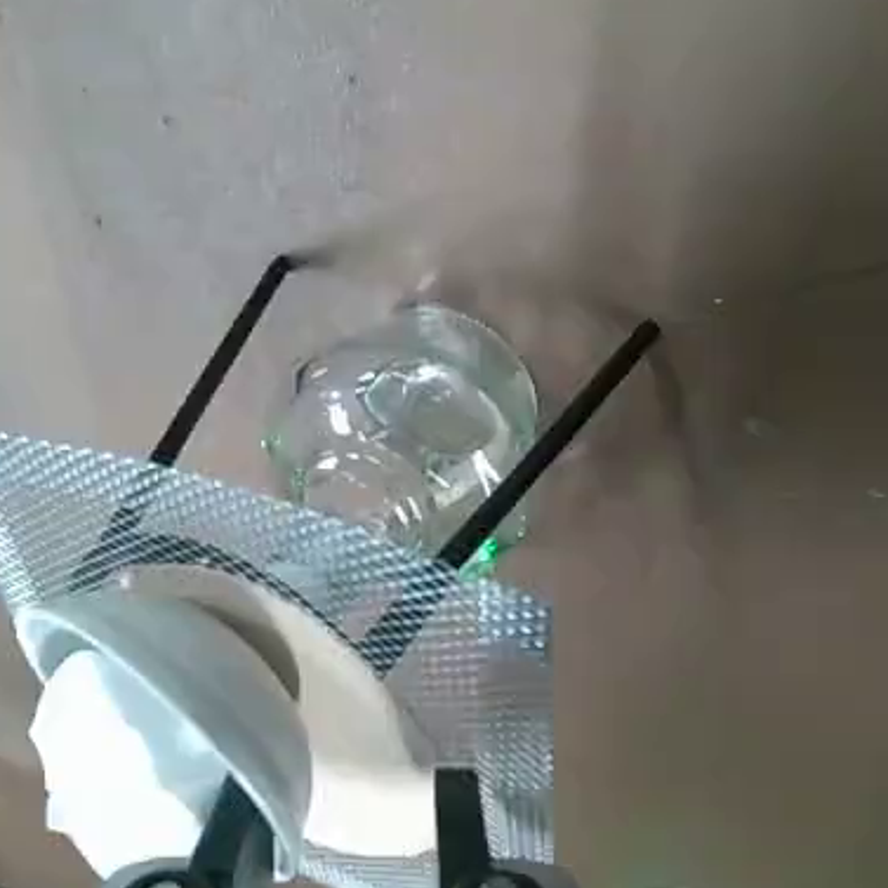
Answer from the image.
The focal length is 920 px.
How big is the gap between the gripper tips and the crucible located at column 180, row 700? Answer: Distance from the claw tips to the crucible located at column 180, row 700 is estimated at 0.04 meters.
